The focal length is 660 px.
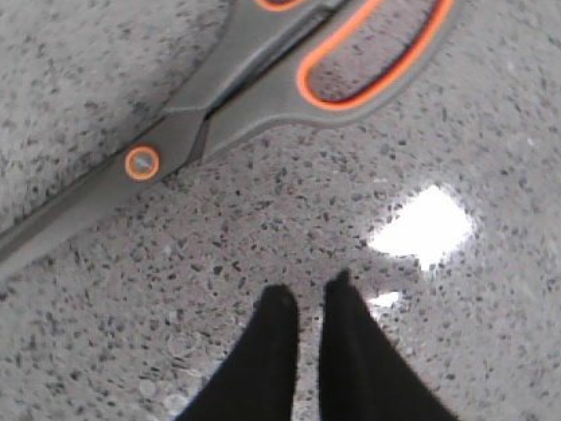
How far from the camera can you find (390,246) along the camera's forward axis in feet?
0.727

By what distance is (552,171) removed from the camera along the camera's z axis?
0.220 m

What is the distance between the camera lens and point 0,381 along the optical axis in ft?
0.734

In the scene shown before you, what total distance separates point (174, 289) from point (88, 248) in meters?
0.031

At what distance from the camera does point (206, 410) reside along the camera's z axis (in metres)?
0.082

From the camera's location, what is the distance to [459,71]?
0.218 meters

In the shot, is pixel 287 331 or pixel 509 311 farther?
pixel 509 311

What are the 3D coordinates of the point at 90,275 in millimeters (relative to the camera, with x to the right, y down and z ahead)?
(-61, 20, 222)

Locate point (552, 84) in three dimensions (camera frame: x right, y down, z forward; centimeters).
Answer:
(9.2, -4.3, 21.8)

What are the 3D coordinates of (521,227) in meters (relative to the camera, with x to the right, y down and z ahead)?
(0.081, 0.006, 0.221)

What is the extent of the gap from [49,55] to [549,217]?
174mm

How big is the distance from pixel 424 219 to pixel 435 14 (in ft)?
0.224

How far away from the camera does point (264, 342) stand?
9.7 cm

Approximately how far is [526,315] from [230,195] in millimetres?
106

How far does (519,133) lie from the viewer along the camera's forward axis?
21.9 centimetres

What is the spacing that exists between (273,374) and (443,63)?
0.156 metres

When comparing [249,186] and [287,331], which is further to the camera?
[249,186]

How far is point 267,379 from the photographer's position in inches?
3.47

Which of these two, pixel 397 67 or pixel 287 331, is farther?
pixel 397 67

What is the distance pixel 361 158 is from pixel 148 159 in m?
0.069

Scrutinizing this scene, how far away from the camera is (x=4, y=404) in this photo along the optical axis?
0.224 meters
